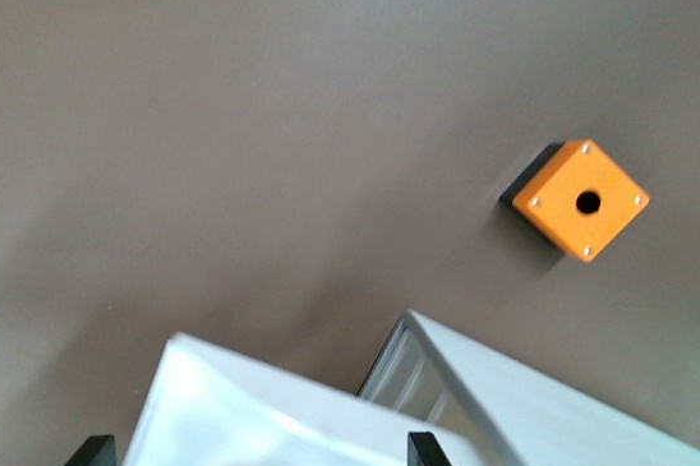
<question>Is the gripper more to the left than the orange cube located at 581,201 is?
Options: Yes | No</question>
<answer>Yes</answer>
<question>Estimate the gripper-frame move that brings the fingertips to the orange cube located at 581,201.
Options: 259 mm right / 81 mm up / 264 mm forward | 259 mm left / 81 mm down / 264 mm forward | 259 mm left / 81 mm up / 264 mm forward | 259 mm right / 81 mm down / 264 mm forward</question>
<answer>259 mm right / 81 mm up / 264 mm forward</answer>
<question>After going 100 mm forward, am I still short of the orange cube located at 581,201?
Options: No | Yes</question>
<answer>Yes</answer>
